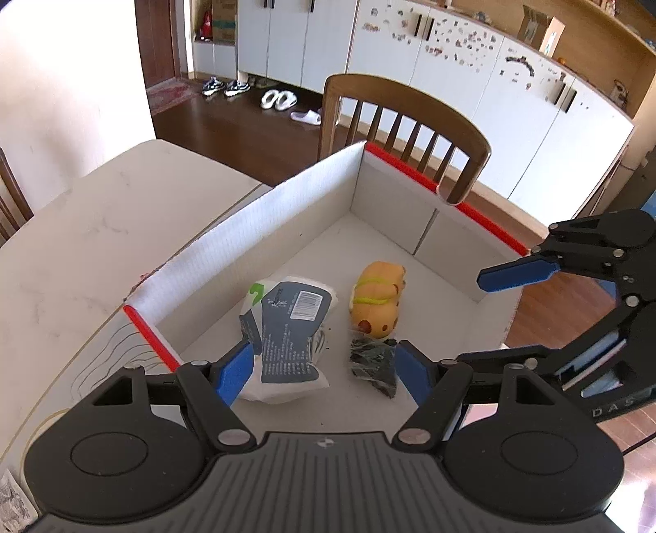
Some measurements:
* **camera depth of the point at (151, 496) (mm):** 36
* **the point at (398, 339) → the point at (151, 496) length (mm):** 262
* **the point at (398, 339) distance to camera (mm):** 277
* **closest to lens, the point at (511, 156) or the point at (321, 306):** point at (321, 306)
